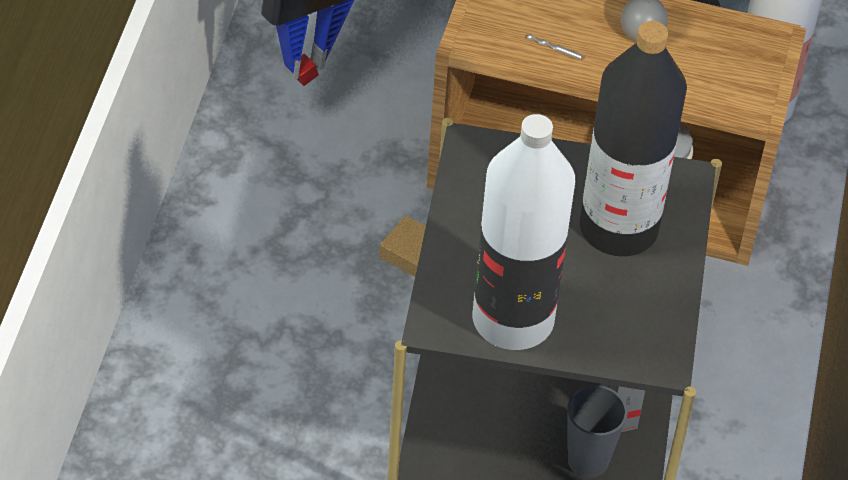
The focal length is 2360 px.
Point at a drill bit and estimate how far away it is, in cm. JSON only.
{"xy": [556, 47], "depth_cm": 283.5}
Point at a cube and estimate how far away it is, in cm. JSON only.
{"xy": [307, 70], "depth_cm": 294.5}
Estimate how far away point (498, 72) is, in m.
2.820
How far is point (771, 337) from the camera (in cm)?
290.3
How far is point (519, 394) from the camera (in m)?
2.821
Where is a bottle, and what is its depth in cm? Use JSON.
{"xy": [633, 146], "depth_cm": 242.7}
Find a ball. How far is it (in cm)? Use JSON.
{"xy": [641, 14], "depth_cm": 281.0}
